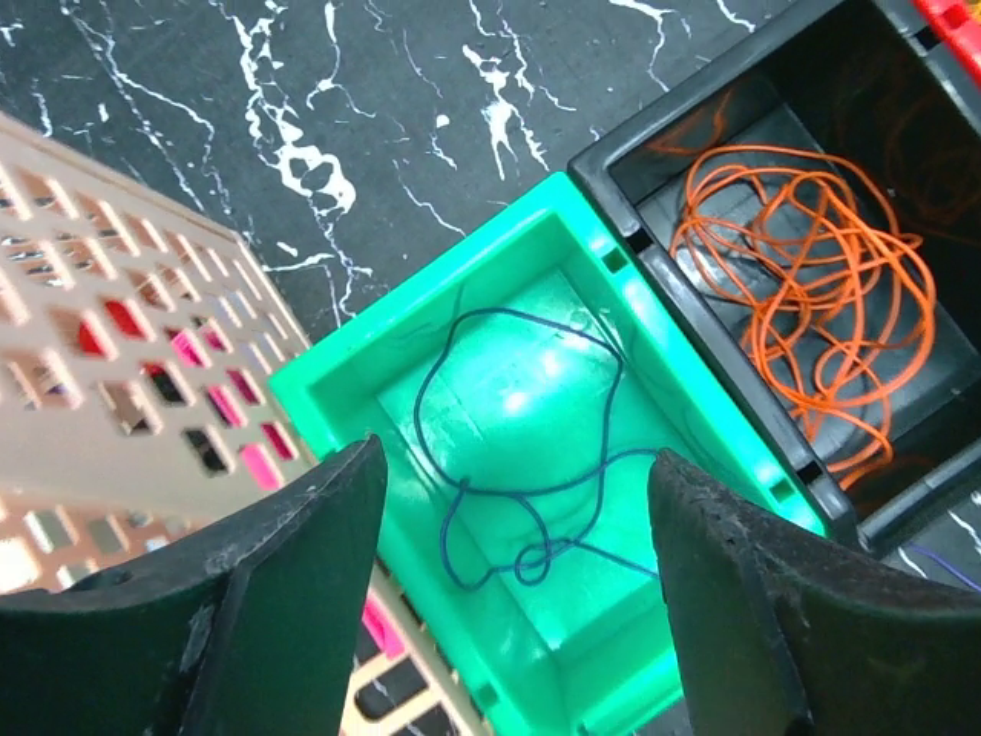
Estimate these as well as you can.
Tell me how much farther the gripper must advance to line up with the black bin at x=842, y=83. Roughly is fine. Answer: Approximately 0.16m
Left/right offset of the black bin at x=842, y=83 with respect to the end effector? Roughly is fine. Answer: Right by 0.12m
